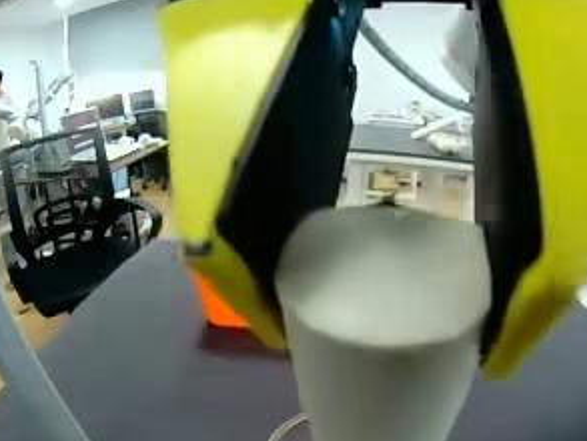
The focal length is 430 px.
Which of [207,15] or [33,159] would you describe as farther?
[33,159]

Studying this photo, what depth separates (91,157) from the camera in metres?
1.778

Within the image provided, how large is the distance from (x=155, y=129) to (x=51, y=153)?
116.58 inches

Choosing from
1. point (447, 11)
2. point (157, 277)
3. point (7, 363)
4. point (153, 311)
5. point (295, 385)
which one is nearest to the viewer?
point (7, 363)

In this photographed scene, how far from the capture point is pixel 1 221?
153.43 inches

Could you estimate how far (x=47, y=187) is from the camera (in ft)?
5.378

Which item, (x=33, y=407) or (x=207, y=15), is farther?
(x=33, y=407)

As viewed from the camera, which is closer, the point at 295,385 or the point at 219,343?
the point at 295,385

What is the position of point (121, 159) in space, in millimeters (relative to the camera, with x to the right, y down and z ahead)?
(-808, -328, 1910)

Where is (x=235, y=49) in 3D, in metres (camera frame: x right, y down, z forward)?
(-0.010, -0.032, 0.072)

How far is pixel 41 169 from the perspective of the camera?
153.1cm

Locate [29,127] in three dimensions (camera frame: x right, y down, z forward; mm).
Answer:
(-1624, -694, 2266)

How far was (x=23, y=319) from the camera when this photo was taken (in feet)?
6.429

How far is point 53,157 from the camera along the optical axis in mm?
1585

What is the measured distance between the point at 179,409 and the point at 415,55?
517.2 cm

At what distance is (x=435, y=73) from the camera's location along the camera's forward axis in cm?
477.7

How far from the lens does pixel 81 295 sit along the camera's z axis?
1205 mm

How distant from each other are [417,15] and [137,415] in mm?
5324

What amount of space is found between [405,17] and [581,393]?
16.989ft

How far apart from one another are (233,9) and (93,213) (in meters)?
1.739

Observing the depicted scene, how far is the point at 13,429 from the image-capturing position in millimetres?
292

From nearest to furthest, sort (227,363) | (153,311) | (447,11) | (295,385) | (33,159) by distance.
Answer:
(295,385)
(227,363)
(153,311)
(33,159)
(447,11)

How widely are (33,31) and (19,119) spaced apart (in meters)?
3.836
